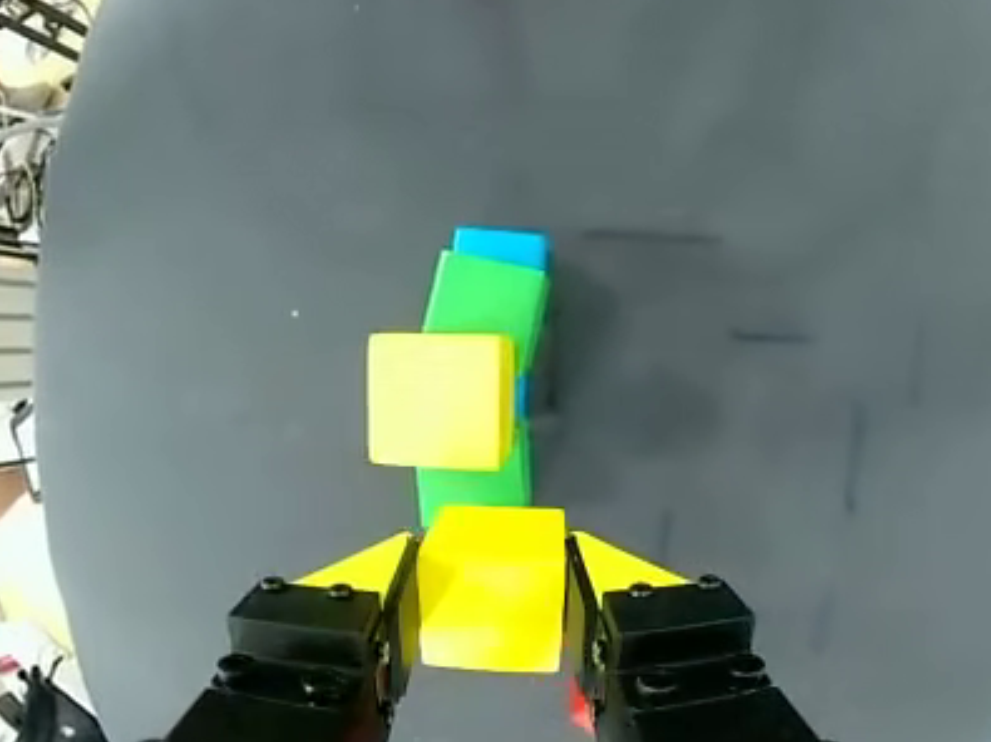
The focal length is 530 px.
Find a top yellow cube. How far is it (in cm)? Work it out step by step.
Location: (440, 389)
Endpoints: (370, 402), (515, 402)
Apparent size = 515 − 370 = 145 px
True size ≈ 3.3 cm
Depth = focal length × true size / apparent size = 530 × 3.3 / 145 = 12.1 cm
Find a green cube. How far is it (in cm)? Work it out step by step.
Location: (480, 297)
Endpoints: (430, 296), (539, 324)
Apparent size = √((539 − 430)² + (324 − 296)²) = 113 px
True size ≈ 3.1 cm
Depth = focal length × true size / apparent size = 530 × 3.1 / 113 = 14.5 cm
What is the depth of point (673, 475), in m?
0.20
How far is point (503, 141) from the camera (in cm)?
20.2
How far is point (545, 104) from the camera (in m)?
0.20
